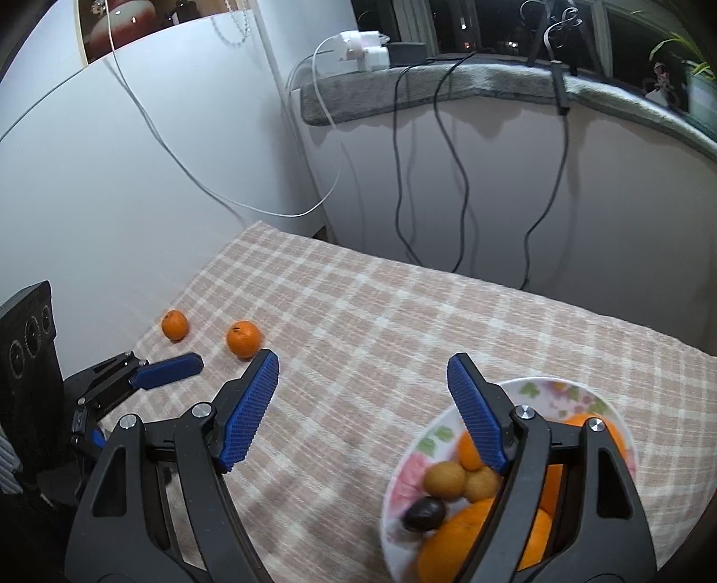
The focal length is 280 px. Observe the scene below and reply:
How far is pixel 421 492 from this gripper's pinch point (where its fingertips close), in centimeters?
9.9

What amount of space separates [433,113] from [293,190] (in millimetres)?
317

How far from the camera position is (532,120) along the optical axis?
0.251 meters

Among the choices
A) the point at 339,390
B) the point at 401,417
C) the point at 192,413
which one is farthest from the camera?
the point at 339,390

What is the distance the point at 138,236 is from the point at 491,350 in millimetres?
453

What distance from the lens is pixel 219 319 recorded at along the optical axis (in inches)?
12.15

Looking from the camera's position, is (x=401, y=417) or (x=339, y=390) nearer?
(x=401, y=417)

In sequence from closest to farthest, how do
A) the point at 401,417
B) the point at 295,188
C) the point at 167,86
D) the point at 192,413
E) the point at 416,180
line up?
the point at 192,413
the point at 401,417
the point at 167,86
the point at 416,180
the point at 295,188

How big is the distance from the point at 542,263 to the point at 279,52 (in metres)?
0.601

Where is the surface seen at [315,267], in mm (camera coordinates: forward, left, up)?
(334, 55, 19)

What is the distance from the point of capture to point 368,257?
327 mm

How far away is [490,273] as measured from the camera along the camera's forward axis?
470 millimetres

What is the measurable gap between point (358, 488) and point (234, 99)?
532mm

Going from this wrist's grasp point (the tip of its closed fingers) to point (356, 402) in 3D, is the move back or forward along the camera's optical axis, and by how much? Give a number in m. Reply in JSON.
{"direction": "forward", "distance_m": 0.080}

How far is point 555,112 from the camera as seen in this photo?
8.78 inches

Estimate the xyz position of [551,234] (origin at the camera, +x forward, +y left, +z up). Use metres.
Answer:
(0.345, -0.293, 0.075)

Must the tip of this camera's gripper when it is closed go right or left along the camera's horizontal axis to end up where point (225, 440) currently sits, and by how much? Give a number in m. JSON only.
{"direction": "left", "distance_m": 0.039}

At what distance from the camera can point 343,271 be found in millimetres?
315

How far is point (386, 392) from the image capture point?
0.690ft

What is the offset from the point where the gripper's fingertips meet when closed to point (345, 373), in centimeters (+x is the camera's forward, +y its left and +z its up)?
(10.1, 1.4, -4.1)

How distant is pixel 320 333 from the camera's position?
0.263m

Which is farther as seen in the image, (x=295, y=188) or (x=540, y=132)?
(x=295, y=188)

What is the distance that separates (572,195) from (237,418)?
0.425 metres

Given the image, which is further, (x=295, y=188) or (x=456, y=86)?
(x=295, y=188)

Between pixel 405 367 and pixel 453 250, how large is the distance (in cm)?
32.5

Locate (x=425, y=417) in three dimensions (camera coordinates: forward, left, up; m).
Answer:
(0.188, -0.049, -0.102)

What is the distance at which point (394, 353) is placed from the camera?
9.20 inches
